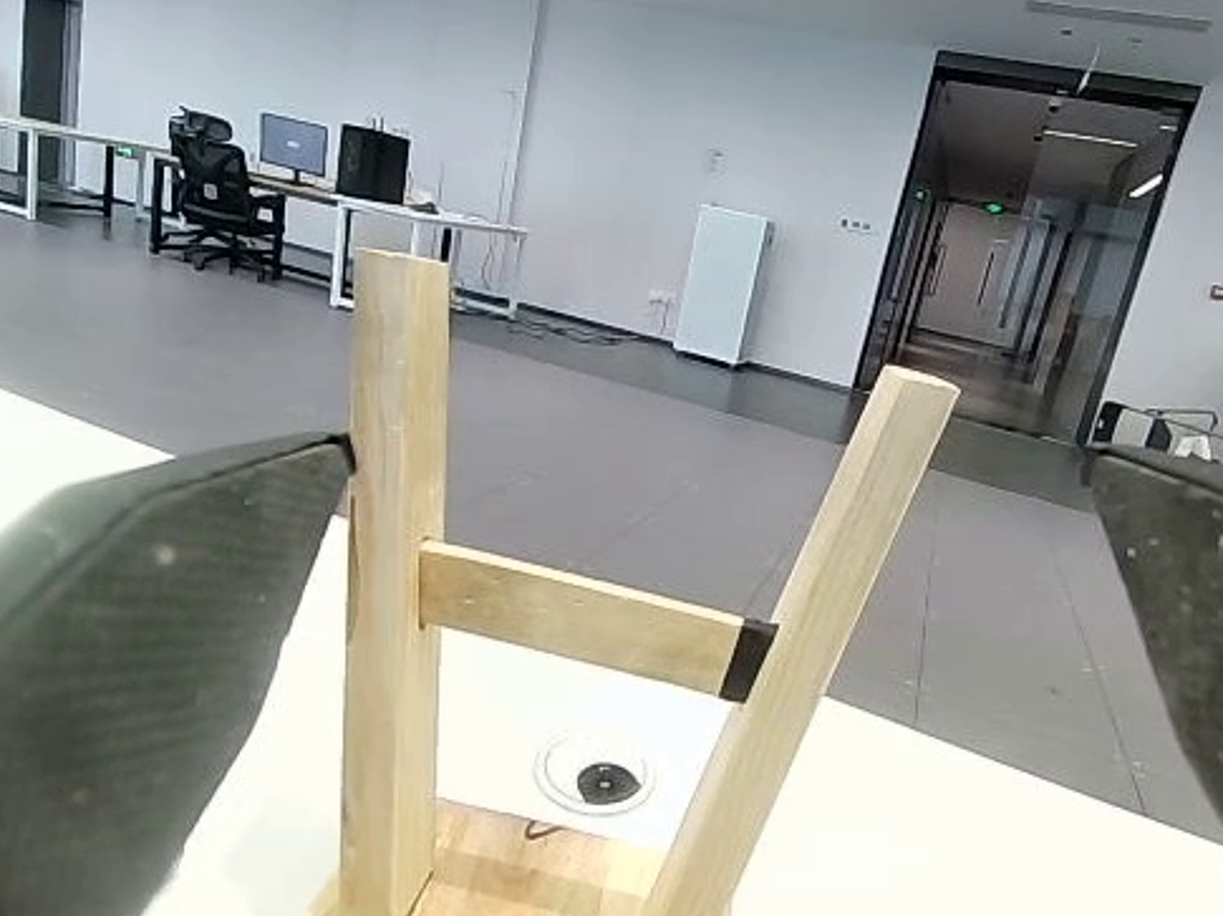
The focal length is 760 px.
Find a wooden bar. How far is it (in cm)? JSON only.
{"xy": [893, 440], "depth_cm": 23.7}
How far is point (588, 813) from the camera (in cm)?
33.5
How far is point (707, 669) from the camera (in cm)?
24.8
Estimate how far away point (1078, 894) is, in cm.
34.9
